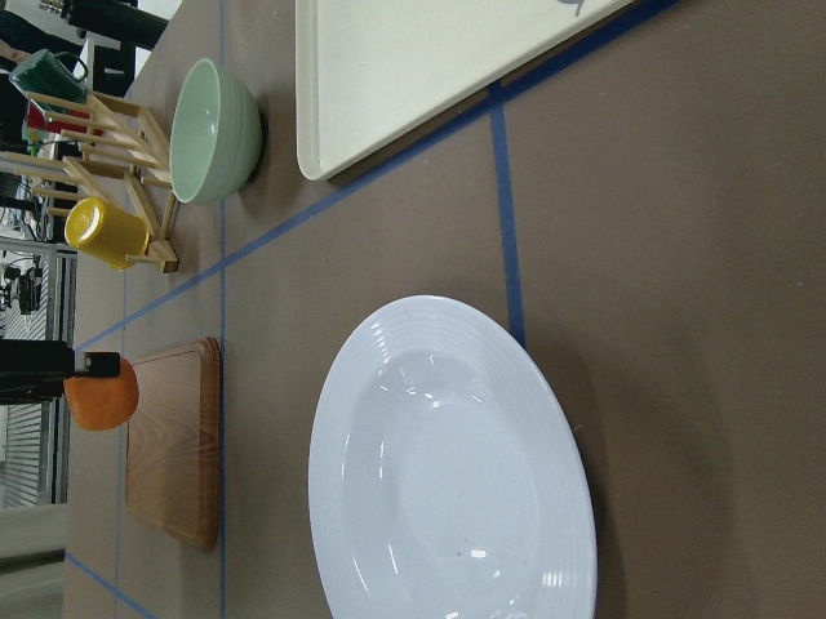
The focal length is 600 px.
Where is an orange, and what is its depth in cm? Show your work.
Pixel: (101, 402)
Edge pixels: (96, 378), (116, 425)
Apparent span = sqrt((116 - 96)**2 + (425 - 378)**2) = 51 px
True span ~ 4.8 cm
Depth = focal length * true span / apparent span = 600 * 4.8 / 51 = 56.5 cm
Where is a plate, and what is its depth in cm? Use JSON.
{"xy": [452, 512], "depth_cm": 33.3}
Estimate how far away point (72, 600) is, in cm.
109.3
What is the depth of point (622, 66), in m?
0.279
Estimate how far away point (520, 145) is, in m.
0.324
